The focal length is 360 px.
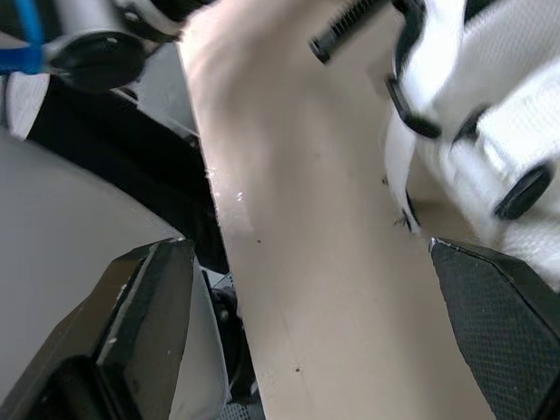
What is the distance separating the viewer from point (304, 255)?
6.32 inches

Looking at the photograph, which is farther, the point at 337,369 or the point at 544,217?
the point at 337,369

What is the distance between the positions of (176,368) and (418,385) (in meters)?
0.076

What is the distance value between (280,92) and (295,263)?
100 mm

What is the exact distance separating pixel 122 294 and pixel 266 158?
0.139 meters

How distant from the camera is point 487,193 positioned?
0.287ft

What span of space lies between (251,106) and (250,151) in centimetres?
3.1

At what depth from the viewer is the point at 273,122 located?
0.658ft

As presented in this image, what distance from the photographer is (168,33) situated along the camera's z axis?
25.6 cm

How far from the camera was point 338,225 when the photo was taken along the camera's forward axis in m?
0.153

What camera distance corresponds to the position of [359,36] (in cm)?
17.1

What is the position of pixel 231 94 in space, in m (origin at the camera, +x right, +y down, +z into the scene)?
(-0.032, -0.075, 0.235)

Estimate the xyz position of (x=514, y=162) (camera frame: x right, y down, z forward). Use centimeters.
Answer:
(5.2, -1.0, 7.9)

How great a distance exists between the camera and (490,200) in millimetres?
87

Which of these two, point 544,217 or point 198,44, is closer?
point 544,217

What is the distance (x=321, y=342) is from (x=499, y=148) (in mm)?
96

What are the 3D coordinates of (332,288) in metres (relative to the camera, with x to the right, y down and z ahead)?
(0.021, 0.032, 0.146)

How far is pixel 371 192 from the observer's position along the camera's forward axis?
0.147 m

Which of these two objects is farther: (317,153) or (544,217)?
(317,153)

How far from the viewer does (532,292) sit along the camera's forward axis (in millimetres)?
66

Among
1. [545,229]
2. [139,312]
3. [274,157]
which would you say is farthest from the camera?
[274,157]

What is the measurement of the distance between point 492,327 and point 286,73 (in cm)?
17.1

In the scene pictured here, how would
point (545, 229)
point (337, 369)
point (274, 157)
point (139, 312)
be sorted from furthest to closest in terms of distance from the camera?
point (274, 157)
point (337, 369)
point (545, 229)
point (139, 312)
